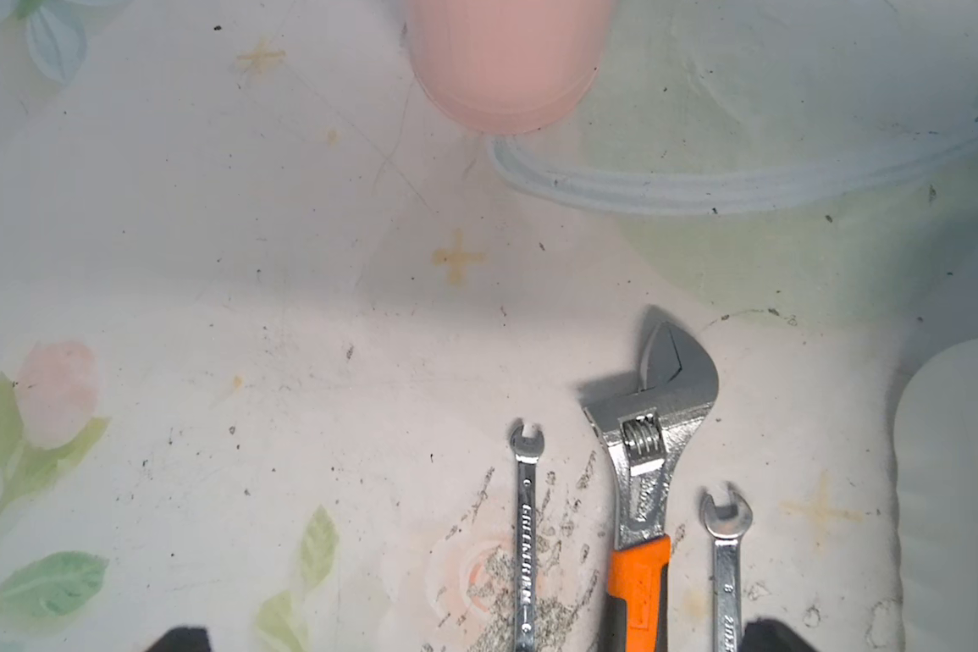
tool tip to the orange-handled adjustable wrench at pixel (638, 557) along axis	10.0 cm
measured fingertip distance to the white storage box at pixel (953, 468)	19.6 cm
the orange-handled adjustable wrench at pixel (638, 557) offset from gripper (L/R)	Right 6.6 cm
